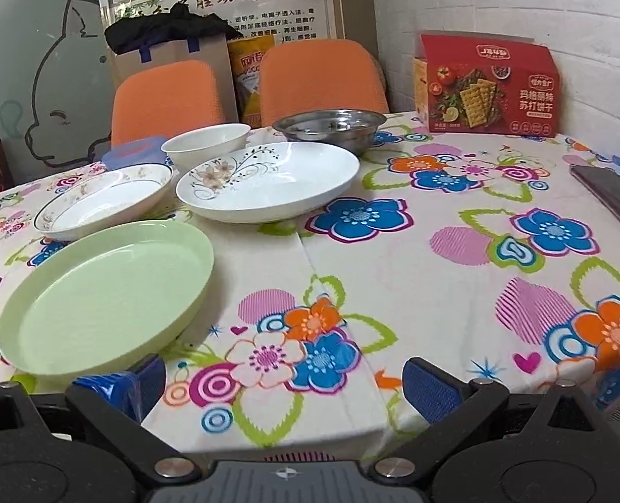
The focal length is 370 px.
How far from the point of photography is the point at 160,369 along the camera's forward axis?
125mm

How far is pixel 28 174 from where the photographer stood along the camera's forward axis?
1475 mm

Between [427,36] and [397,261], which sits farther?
[427,36]

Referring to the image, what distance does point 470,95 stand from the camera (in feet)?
1.642

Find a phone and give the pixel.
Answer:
(619, 199)

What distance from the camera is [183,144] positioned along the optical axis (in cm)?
47.9

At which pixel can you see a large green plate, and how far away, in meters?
[105,300], 0.257 meters

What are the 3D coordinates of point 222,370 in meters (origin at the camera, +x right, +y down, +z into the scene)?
(-0.047, 0.064, 0.194)

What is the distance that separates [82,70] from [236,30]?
0.739m

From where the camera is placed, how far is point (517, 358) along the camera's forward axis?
6.98 inches

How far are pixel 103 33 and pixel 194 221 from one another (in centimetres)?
146.4

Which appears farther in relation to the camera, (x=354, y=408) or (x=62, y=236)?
(x=62, y=236)

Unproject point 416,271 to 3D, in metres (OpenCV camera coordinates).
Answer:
(0.073, 0.013, 0.254)

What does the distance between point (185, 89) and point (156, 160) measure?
60.9 centimetres

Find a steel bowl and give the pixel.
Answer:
[331, 126]

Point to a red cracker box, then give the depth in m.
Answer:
(487,83), 0.486 m

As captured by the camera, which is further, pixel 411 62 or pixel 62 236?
pixel 411 62

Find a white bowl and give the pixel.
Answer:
(206, 144)

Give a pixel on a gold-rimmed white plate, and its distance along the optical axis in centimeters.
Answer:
(103, 199), 42.7 centimeters

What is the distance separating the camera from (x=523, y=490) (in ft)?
0.142

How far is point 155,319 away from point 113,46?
134.1 centimetres

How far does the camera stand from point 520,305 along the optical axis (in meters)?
0.211

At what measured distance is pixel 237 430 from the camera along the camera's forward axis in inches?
6.35
